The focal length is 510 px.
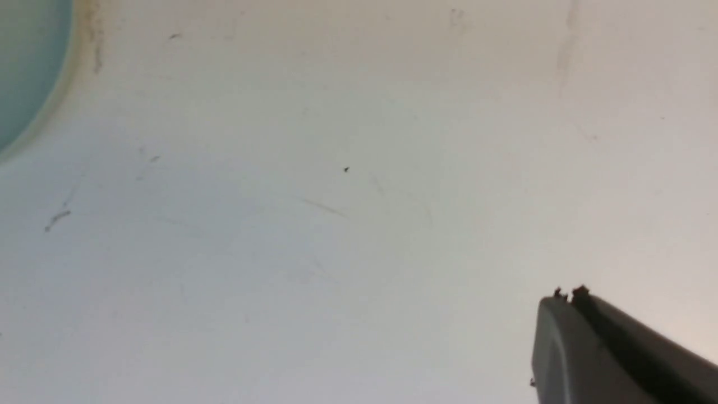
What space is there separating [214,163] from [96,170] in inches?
2.59

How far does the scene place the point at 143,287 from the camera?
0.280 m

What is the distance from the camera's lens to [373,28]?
29.1 centimetres

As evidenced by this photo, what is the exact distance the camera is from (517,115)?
28.6 cm

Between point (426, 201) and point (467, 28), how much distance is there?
102 millimetres

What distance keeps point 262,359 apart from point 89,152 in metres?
0.150

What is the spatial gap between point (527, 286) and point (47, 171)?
273 mm

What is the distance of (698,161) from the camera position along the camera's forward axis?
28.2cm

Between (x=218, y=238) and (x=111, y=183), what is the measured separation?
0.067 m

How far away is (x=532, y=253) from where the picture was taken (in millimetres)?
279

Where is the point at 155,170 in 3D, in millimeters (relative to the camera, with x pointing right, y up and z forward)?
(-120, 23, 285)

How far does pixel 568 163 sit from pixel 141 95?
243 millimetres

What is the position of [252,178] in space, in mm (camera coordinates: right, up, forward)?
(-65, 19, 284)

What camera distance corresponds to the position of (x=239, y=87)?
11.37 inches

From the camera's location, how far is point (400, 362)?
0.275 m

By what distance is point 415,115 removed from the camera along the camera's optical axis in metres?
0.286

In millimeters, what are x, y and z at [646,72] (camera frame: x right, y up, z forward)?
(155, 78, 287)

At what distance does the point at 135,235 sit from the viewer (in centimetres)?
28.2
